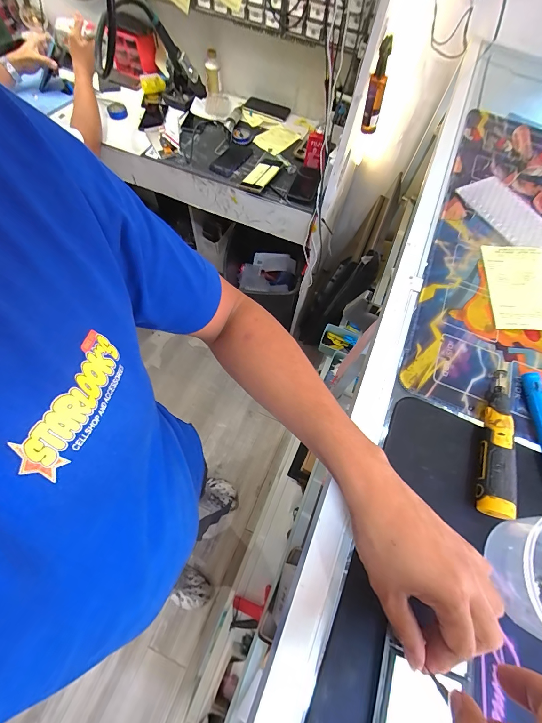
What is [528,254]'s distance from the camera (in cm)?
45.6

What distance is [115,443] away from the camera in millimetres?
202

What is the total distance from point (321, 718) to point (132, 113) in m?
1.381

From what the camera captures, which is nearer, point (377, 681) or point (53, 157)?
point (53, 157)

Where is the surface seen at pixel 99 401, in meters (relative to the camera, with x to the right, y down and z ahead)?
(-0.106, 0.025, 0.188)

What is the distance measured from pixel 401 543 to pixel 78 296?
0.288 meters

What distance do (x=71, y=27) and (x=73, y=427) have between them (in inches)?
46.76

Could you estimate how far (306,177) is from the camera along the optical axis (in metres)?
0.921

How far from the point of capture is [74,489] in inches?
7.00

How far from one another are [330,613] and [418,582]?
0.098m

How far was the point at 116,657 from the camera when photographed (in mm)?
1062

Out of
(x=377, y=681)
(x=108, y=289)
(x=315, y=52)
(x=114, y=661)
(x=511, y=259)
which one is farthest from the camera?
(x=114, y=661)

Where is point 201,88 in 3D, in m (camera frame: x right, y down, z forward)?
(-0.223, -0.879, 0.980)

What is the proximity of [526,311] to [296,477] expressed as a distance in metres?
0.808

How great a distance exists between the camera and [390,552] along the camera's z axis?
9.35 inches

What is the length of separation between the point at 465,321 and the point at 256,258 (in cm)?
109.6

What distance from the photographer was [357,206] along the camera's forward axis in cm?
130.5

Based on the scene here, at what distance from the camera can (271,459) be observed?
1338 millimetres

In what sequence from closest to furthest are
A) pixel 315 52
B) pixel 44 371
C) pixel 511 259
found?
pixel 44 371 → pixel 511 259 → pixel 315 52

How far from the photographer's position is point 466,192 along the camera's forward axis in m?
0.517

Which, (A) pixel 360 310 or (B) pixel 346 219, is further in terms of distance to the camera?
(B) pixel 346 219

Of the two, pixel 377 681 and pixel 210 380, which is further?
pixel 210 380

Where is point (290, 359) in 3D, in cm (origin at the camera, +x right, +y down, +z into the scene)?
(2.1, -0.2, 32.6)
